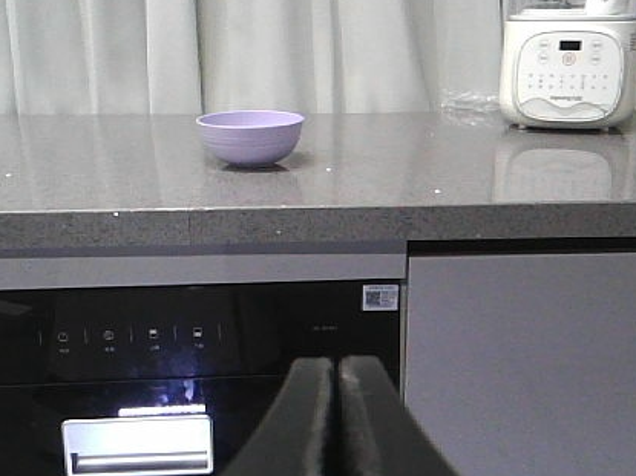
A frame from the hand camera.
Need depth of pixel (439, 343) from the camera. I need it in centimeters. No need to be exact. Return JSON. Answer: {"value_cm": 85}
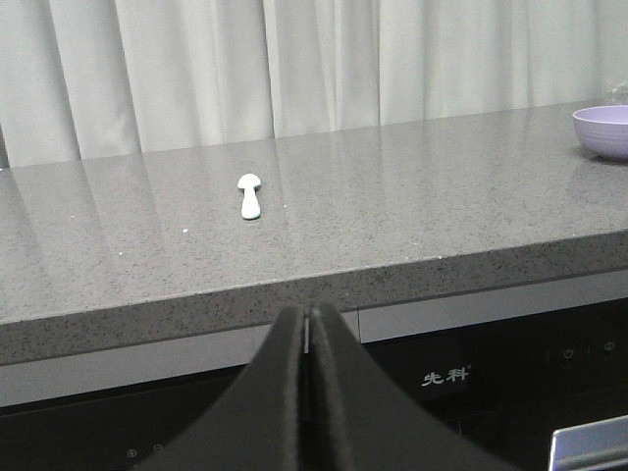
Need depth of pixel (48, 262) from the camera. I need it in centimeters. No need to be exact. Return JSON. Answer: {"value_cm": 51}
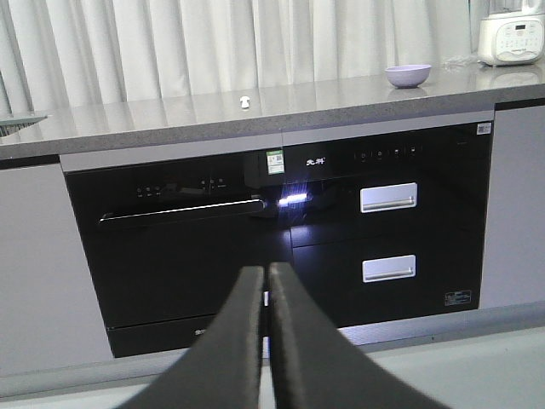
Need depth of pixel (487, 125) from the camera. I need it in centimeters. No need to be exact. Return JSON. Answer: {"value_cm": 117}
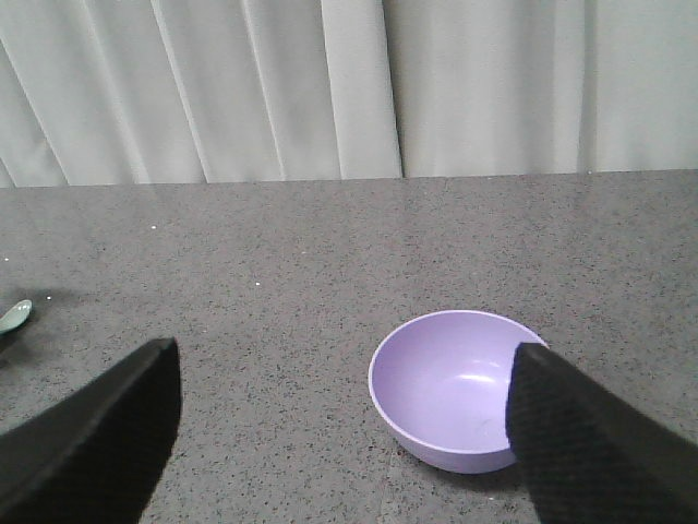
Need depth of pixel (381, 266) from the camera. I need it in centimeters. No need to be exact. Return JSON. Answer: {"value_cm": 62}
